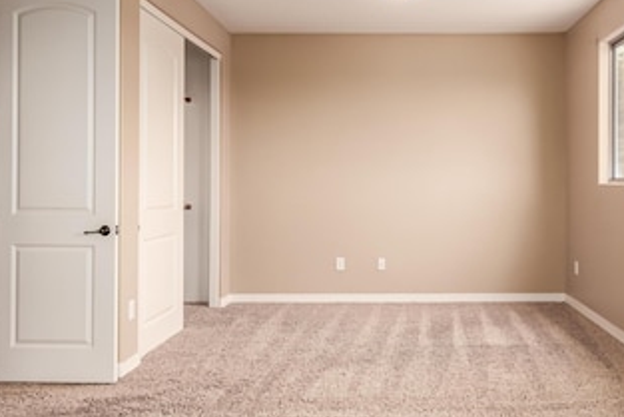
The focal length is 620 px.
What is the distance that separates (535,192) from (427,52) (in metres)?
1.74

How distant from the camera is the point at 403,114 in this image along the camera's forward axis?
5984 mm

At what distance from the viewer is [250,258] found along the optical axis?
6.27 meters

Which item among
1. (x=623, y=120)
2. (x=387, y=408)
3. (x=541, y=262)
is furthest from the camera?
(x=541, y=262)

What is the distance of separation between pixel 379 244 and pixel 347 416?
10.1ft

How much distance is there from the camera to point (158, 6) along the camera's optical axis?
4420 mm

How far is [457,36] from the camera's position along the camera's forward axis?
5.88 metres

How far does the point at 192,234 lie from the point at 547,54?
3876 mm

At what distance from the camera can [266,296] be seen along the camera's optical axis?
246 inches

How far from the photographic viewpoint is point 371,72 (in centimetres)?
601

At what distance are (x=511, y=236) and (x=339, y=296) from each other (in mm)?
1796

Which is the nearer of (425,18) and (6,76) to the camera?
(6,76)

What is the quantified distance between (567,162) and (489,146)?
775 mm

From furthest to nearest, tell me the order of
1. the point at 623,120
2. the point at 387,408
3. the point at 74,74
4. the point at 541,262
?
the point at 541,262, the point at 623,120, the point at 74,74, the point at 387,408

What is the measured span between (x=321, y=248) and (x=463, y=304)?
149 centimetres

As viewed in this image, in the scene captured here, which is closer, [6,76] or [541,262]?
[6,76]

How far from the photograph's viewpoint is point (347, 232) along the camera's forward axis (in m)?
6.11

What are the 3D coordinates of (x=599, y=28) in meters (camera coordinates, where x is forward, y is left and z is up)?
(4.70, -2.35, 1.47)

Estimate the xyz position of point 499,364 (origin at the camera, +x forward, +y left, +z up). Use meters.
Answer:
(3.86, -1.21, -1.00)

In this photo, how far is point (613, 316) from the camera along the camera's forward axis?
176 inches

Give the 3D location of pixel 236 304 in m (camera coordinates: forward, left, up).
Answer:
(6.14, 0.69, -0.92)

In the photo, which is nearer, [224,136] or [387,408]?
[387,408]

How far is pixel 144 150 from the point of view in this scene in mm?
4406
